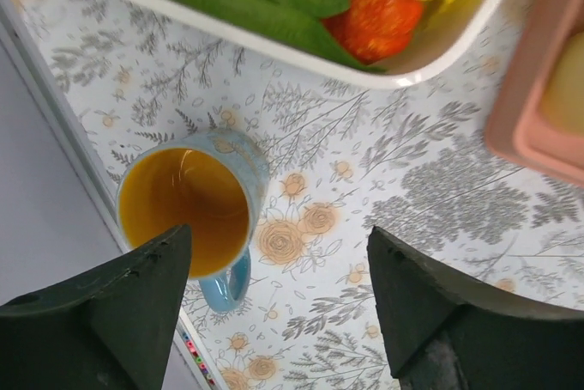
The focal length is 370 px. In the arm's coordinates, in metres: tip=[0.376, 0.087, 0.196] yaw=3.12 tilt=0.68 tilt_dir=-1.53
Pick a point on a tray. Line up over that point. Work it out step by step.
Tray: at (580, 160)
Going straight down, the gripper lands at: (291, 168)
Error right in the image ≈ 0.236 m
Error up in the image ≈ 0.012 m
Image right, in the arm's axes = (cos(yaw), sin(yaw)) = (cos(3.12), sin(3.12)) = (-1.000, 0.022)
Image up, in the arm's axes = (-sin(yaw), cos(yaw)) = (-0.022, -1.000)
Move = error right × image right + error up × image up = 0.236 × (-1.000, 0.022) + 0.012 × (-0.022, -1.000) = (-0.236, -0.007) m
Goal = tip + move = (0.376, 0.087) + (-0.236, -0.007) = (0.140, 0.080) m
Length of the move = √((-0.236)² + (-0.007)²) = 0.236 m
Lined up before the move (within 0.02 m)? 0.236 ≥ 0.02, so no
